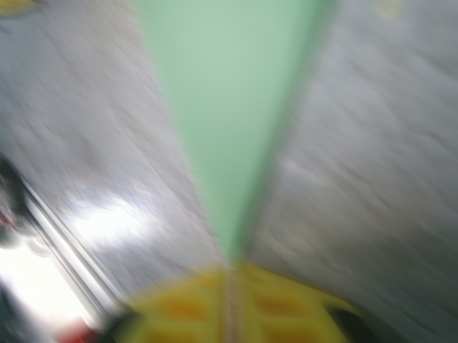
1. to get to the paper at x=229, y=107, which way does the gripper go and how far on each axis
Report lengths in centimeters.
left by 0.1 centimetres, then up by 5.4 centimetres, then forward by 1.0 centimetres
